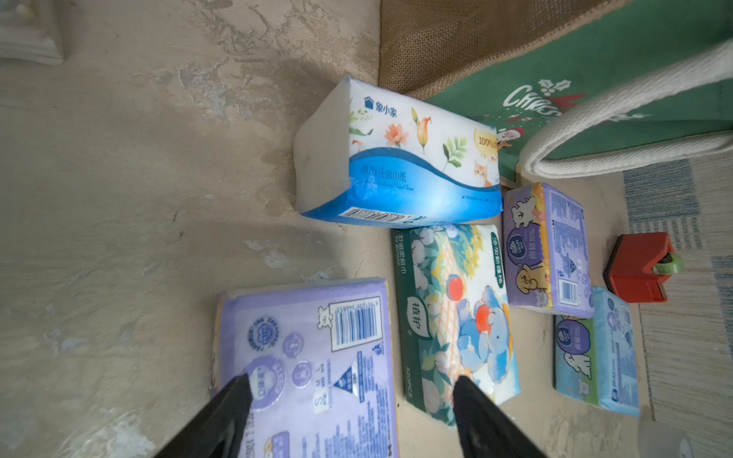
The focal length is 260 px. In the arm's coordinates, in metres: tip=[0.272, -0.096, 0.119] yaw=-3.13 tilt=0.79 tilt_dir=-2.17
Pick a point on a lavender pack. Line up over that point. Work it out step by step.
Lavender pack: pixel (301, 329)
Going straight down, the gripper lands at: (312, 338)
Offset right in the image: about -0.006 m
Offset up in the image: about 0.005 m
Image right, in the arm's axes = (cos(yaw), sin(yaw)) = (cos(-3.13), sin(-3.13)) = (-1.000, -0.012)
Image up, in the arm's axes = (-sin(yaw), cos(yaw)) = (0.012, -1.000)
Move = offset right * image right + offset up * image up = -0.006 * (-1.000, -0.012) + 0.005 * (0.012, -1.000) = (0.006, -0.005) m
Goal = tip + move = (0.272, -0.096) + (0.006, -0.005) = (0.278, -0.101) m
Distance to move = sqrt(0.006^2 + (-0.005)^2) = 0.008 m
Lined up before moving (within 0.02 m)? 0.008 < 0.02, so yes
